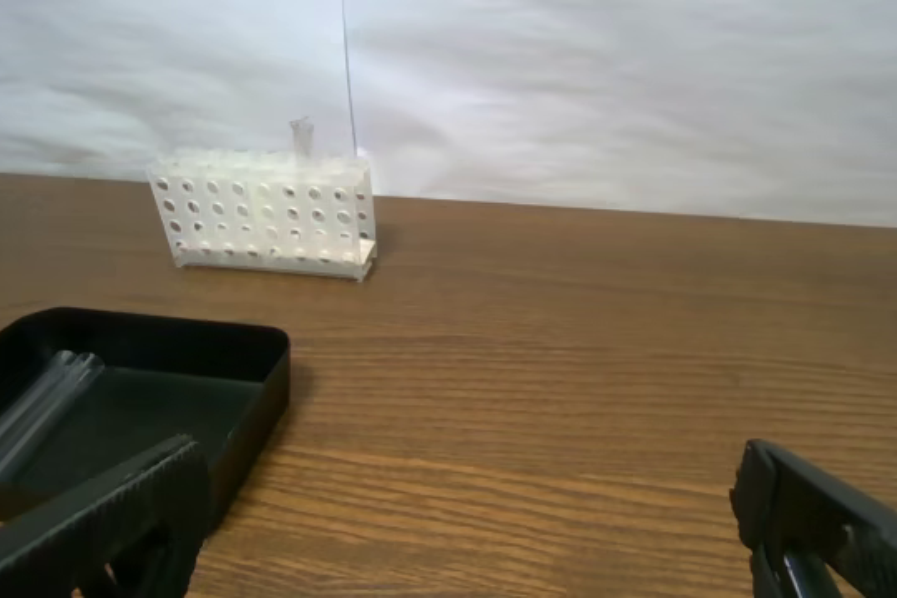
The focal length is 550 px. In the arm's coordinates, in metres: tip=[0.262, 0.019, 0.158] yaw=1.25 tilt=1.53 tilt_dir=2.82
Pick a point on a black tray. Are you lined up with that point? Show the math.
Black tray: pixel (195, 379)
Spot straight below the gripper: below the picture
Gap right in the picture ~ -0.186 m
Gap up in the picture ~ 0.212 m
Picture right, in the arm's axes = (cos(yaw), sin(yaw)) = (cos(1.25), sin(1.25)) = (0.315, 0.949)
Picture up, in the arm's axes = (-sin(yaw), cos(yaw)) = (-0.949, 0.315)
Move = gap right * picture right + gap up * picture up = -0.186 * (0.315, 0.949) + 0.212 * (-0.949, 0.315) = (-0.260, -0.110) m
New position = tip + move = (0.262, 0.019) + (-0.260, -0.110) = (0.002, -0.091) m
Length of the move = sqrt((-0.260)**2 + (-0.110)**2) = 0.282 m
Lined up (within 0.02 m)? 0.282 >= 0.02, so no
